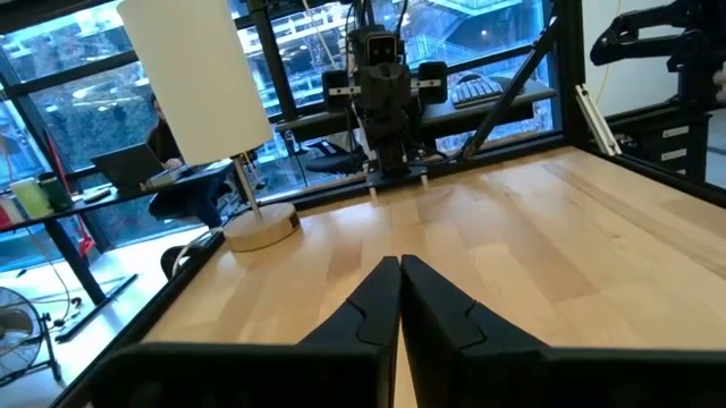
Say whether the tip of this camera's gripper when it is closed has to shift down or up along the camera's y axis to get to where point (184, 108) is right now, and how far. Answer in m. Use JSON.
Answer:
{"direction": "up", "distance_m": 0.167}

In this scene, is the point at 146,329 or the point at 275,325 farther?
the point at 146,329

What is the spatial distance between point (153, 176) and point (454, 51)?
2.546 metres

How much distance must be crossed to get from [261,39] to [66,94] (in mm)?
3027

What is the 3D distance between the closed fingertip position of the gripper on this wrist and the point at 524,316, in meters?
0.272

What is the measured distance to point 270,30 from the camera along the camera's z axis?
1.107 meters

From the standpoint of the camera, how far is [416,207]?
0.629 m

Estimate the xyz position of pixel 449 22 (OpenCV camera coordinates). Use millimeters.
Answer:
(705, -1572, 3095)

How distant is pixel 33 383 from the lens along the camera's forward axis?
198.7 centimetres

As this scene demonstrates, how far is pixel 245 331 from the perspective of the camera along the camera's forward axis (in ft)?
1.399

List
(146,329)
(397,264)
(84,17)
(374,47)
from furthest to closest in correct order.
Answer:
1. (84,17)
2. (374,47)
3. (146,329)
4. (397,264)

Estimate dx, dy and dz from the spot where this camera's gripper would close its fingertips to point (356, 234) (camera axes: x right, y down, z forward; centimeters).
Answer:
(-2.6, 2.4, 48.4)

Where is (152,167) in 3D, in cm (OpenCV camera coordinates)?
(-123.6, -23.3, 210.9)

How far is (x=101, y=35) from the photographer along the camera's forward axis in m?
2.966

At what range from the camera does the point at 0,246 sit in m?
3.157

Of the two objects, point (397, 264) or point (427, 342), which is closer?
point (427, 342)

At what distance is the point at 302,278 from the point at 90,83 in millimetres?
3602

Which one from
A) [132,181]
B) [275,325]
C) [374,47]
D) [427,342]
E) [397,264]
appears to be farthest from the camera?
[132,181]

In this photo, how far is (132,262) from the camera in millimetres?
3381

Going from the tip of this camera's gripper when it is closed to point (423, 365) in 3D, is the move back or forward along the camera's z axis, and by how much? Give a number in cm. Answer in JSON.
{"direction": "back", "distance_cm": 3.3}

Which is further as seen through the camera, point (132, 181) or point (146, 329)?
point (132, 181)

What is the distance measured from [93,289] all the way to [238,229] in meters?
2.763

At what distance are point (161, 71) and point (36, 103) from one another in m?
3.690

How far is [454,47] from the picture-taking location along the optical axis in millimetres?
3162

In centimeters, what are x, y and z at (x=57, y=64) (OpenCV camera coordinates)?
(-257.0, -119.4, 302.3)

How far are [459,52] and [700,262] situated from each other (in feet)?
10.511

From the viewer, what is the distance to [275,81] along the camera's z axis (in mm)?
1143
